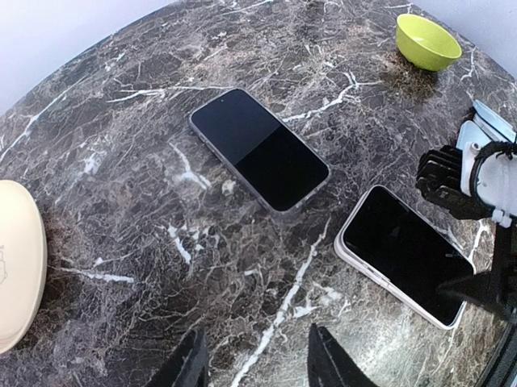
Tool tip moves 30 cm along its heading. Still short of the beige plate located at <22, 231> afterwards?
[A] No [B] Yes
A
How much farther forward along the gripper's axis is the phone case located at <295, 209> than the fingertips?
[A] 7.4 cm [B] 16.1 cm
B
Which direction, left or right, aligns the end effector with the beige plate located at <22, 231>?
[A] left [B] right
A
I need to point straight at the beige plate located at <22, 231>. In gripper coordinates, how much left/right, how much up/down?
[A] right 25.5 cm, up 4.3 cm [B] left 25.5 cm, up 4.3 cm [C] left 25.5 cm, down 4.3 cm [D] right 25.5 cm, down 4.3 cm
C
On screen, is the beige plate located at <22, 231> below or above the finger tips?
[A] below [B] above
B
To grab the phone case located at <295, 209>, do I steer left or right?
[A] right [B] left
A
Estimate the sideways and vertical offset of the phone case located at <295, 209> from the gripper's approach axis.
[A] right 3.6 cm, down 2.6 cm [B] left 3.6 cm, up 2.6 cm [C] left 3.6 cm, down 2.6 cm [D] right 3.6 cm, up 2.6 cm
A
